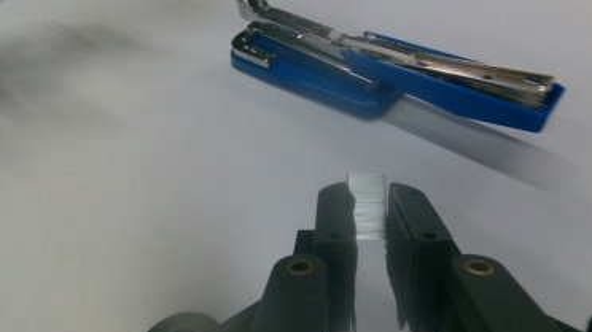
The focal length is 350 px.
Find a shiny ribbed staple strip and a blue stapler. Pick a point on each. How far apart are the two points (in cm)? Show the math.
Shiny ribbed staple strip: at (366, 183), depth ≈ 10.4 cm
Blue stapler: at (352, 72), depth ≈ 20.4 cm
Gap across the image ≈ 6.8 cm
Depth gap = 20.4 - 10.4 = 10.0 cm
Total distance = sqrt(gap across the image^2 + depth gap^2) = sqrt(6.8^2 + 10.0^2) = 12.1 cm
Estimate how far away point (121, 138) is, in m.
0.226
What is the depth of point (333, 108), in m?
0.216
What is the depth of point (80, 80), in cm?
27.7
